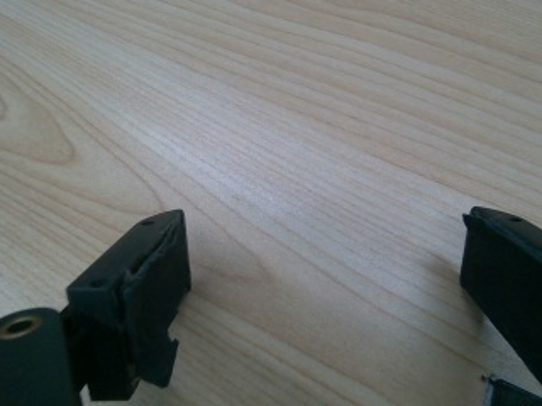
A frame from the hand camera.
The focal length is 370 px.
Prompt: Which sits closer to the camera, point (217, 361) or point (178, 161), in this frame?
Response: point (217, 361)

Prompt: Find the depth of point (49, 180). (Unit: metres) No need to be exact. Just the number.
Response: 0.15

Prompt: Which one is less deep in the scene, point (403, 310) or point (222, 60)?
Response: point (403, 310)

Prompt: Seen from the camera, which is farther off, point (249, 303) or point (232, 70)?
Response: point (232, 70)

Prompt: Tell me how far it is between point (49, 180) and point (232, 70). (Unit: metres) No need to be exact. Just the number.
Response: 0.09

